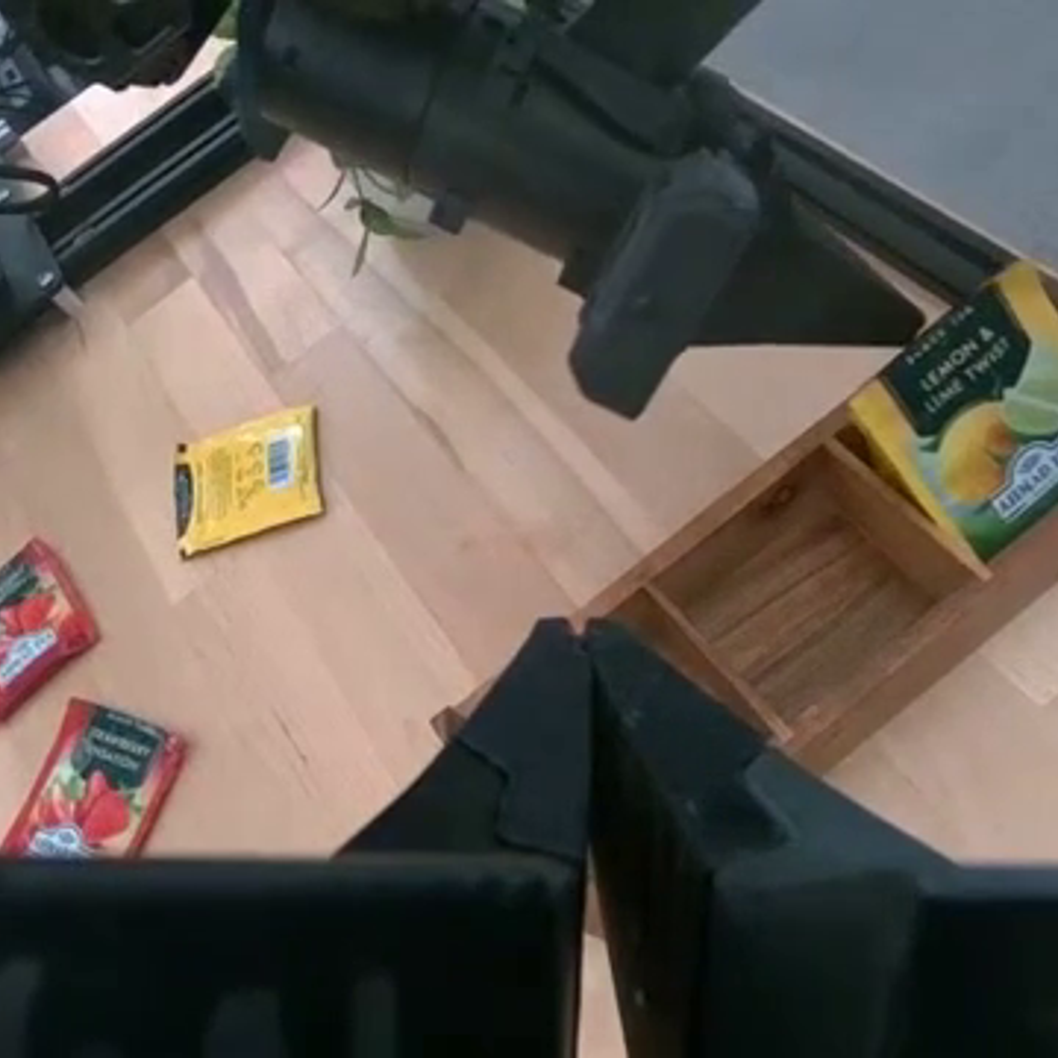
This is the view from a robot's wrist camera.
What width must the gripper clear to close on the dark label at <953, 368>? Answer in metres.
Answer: 0.028 metres
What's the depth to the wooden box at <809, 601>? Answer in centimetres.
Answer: 33.5 centimetres
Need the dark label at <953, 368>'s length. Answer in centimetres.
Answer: 4.6 centimetres
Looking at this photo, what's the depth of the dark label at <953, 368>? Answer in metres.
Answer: 0.299 metres
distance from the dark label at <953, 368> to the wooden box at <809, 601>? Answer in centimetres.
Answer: 9.0 centimetres
